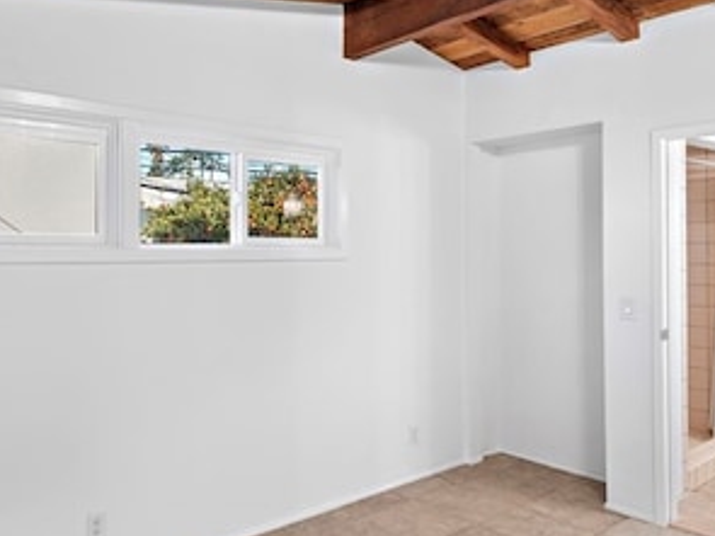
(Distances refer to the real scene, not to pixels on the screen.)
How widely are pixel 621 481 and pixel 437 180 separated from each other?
6.34ft

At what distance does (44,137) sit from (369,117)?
1.86 meters

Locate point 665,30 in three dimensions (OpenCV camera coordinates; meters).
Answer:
(1.48, -1.18, 3.57)

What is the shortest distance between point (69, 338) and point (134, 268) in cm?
40

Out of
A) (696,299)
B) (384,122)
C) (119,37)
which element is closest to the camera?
(119,37)

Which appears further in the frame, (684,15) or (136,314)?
(684,15)

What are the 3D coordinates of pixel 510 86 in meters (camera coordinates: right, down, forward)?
(0.87, -1.10, 4.16)

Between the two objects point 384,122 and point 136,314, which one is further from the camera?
point 384,122

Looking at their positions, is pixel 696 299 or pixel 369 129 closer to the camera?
pixel 369 129

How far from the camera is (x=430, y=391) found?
4175 mm

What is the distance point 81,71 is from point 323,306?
169 cm

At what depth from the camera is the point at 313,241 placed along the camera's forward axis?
358cm

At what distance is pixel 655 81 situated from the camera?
362 centimetres

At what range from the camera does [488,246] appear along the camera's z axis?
461cm

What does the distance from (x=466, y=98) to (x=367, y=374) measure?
1894mm

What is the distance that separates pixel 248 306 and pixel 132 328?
2.05 feet

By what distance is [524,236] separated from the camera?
15.1ft

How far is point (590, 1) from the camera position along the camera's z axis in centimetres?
311

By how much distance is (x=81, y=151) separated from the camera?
8.49ft

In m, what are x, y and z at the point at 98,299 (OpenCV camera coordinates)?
(-1.06, 0.13, 2.54)

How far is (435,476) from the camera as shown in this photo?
13.6 ft

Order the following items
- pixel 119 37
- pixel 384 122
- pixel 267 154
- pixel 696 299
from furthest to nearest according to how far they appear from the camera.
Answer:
pixel 696 299
pixel 384 122
pixel 267 154
pixel 119 37

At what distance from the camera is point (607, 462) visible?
12.8 feet
